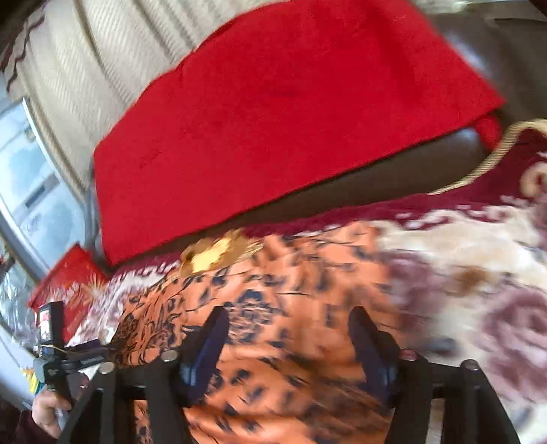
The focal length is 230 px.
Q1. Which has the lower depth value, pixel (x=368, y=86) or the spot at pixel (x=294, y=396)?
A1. The spot at pixel (x=294, y=396).

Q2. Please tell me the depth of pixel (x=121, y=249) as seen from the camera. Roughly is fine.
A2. 71 cm.

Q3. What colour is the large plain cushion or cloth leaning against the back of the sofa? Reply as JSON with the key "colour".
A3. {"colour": "red"}

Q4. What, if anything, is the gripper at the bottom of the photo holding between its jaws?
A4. Its jaws are open and don't appear to be holding anything.

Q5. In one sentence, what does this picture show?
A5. A gripper's dark jaws reach towards a crumpled patterned cloth on a sofa, with a curtain and a window behind.

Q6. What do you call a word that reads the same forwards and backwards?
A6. A palindrome

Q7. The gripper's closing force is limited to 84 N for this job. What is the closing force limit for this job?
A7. 84 N

